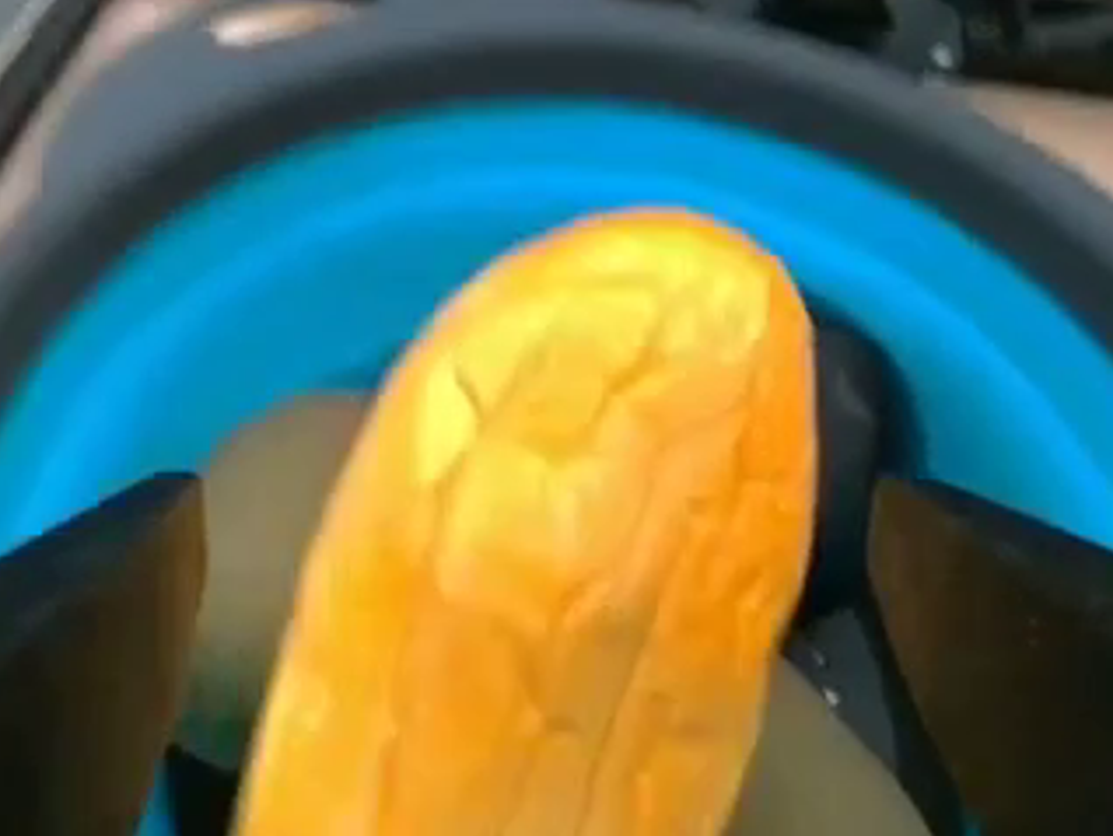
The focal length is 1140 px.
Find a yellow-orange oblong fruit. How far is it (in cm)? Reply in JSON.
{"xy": [540, 606], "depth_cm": 11.6}
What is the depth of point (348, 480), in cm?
14.0
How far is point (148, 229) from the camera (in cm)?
18.7
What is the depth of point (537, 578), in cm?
11.7
